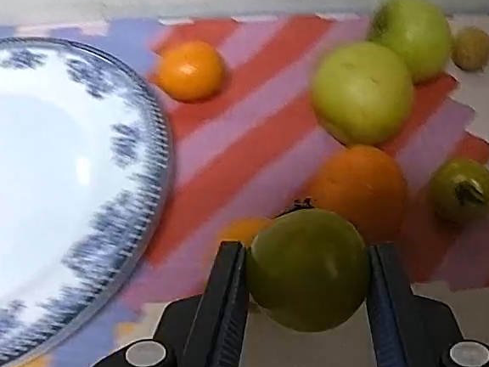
Question: In OpenGL-style texture coordinates with v = 0 at the bottom of the image, which has the greater v, the small green persimmon at (461, 189) or the small brown fruit at (473, 49)?
A) the small green persimmon
B) the small brown fruit
Answer: B) the small brown fruit

Question: If objects are stored in an array ordered by image column, with index 0 at the left, which gets the last index: the small green persimmon at (461, 189) or the tangerine at (190, 70)?
A) the tangerine
B) the small green persimmon
Answer: B) the small green persimmon

Question: Going from the bottom of the image toward the top, which do you get to later: the small brown fruit at (473, 49) or the small green persimmon at (461, 189)?
A) the small brown fruit
B) the small green persimmon
Answer: A) the small brown fruit

Question: To bring the tangerine at (190, 70) toward the small brown fruit at (473, 49), should the gripper drag it rightward in the image?
A) no
B) yes
Answer: B) yes

Question: For someone facing the lens head-on, which arm, left or right, could reach the small brown fruit at (473, 49) without crossing their body?
A) left
B) right
Answer: A) left

